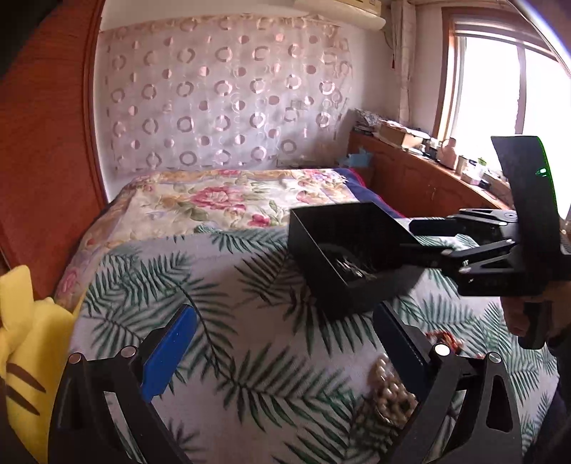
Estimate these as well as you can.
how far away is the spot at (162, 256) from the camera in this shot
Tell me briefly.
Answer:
Close to 255 millimeters.
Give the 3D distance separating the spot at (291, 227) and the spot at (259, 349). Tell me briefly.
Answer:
Looks like 143 millimeters.
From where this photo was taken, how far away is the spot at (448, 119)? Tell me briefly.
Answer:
It's 1319 millimeters away.
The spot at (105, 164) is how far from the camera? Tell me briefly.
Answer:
It's roughly 1441 millimeters from the lens.
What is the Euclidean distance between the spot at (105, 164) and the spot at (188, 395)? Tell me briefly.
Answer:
I'd say 2248 millimeters.
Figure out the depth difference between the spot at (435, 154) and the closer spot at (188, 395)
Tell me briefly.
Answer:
The spot at (435, 154) sits 1267 millimeters further back.
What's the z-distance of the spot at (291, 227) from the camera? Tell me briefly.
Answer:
I'd estimate 260 millimeters.
